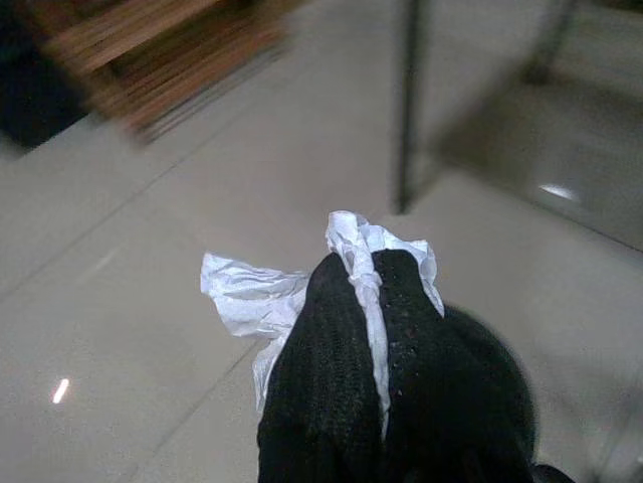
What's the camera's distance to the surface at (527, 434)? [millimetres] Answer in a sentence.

The surface at (527, 434) has a depth from the camera of 427 mm.

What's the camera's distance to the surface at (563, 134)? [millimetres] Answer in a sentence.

The surface at (563, 134) has a depth from the camera of 963 mm.

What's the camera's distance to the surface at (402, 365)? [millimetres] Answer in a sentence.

The surface at (402, 365) has a depth from the camera of 62 mm.

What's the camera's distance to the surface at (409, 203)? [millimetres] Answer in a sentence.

The surface at (409, 203) has a depth from the camera of 908 mm.

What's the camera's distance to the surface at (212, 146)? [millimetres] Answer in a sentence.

The surface at (212, 146) has a depth from the camera of 1075 mm.

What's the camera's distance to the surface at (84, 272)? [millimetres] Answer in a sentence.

The surface at (84, 272) has a depth from the camera of 904 mm.

